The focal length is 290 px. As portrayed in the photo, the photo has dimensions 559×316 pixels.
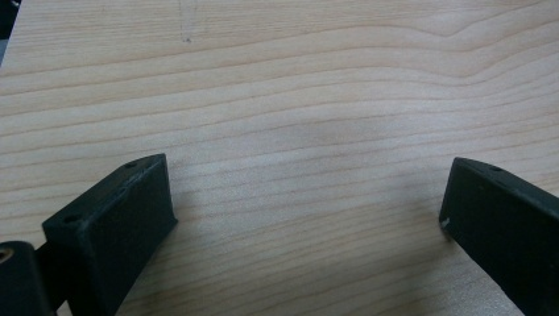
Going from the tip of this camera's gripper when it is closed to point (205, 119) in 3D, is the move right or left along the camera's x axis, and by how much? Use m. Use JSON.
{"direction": "left", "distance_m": 0.039}

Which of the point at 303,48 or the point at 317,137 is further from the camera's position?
the point at 303,48

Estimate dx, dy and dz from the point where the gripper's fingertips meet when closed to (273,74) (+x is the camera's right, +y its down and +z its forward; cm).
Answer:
(-1.2, -4.4, 0.9)

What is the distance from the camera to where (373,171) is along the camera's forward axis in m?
0.104

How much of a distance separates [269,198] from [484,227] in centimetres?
6.2

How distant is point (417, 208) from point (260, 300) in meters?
0.060

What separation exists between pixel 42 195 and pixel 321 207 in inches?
3.83

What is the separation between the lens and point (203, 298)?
8.6 cm

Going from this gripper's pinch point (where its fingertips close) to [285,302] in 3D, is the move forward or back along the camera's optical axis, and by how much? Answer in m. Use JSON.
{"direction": "back", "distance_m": 0.028}

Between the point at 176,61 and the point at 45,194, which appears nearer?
the point at 45,194

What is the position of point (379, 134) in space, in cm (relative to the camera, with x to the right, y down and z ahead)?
(3.8, -0.9, 11.1)

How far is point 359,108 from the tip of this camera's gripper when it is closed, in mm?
36

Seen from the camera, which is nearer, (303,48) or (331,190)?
(331,190)

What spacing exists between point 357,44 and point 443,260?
0.096 m

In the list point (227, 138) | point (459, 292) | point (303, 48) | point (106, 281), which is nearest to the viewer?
point (106, 281)

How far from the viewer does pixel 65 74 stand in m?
0.122

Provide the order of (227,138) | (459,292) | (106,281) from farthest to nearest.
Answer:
1. (227,138)
2. (459,292)
3. (106,281)

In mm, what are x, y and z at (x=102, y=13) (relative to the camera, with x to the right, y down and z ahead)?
(-87, -71, 139)

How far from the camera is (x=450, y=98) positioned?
118 mm

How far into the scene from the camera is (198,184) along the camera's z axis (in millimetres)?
101

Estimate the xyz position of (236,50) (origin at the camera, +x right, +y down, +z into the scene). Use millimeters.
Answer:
(-19, -49, 129)

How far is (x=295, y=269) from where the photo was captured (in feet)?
0.294

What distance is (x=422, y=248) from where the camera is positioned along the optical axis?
0.092m

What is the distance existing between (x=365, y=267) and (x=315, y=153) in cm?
4.2

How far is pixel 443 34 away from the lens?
134 millimetres

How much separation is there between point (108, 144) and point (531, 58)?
0.184m

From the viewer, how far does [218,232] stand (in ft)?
0.310
